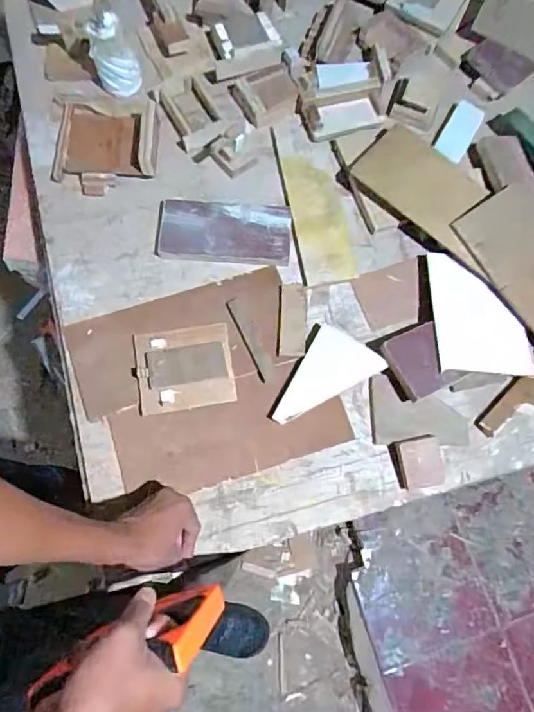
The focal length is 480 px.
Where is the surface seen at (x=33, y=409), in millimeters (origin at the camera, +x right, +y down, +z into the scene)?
(-681, 155, 1418)

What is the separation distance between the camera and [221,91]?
2.743 ft

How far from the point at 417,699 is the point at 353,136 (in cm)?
120.4

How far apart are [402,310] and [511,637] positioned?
92.9 cm

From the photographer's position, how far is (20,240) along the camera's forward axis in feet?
2.713

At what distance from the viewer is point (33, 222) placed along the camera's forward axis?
81.6cm

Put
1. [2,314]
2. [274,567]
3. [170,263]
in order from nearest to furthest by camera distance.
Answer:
[170,263], [274,567], [2,314]

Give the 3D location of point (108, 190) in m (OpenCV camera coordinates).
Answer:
(-0.247, -0.259, 0.758)

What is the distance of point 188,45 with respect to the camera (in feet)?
2.693

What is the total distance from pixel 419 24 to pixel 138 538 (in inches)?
36.26

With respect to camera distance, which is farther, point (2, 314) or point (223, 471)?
point (2, 314)

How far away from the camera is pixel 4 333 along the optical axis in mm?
1452

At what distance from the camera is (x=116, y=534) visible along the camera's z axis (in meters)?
0.497

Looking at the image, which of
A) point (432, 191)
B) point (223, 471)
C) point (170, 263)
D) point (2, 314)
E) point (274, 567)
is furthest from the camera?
point (2, 314)

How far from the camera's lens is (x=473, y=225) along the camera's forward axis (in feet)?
2.321

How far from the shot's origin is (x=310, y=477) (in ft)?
2.153

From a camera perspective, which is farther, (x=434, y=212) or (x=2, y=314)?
(x=2, y=314)

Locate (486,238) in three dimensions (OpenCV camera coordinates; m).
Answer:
(0.322, -0.173, 0.710)

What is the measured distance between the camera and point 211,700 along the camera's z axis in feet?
3.881

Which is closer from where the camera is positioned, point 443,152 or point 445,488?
point 445,488

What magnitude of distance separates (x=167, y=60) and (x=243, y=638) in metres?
1.261

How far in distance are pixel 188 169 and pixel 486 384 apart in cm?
56.7

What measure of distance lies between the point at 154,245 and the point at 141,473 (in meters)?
0.336
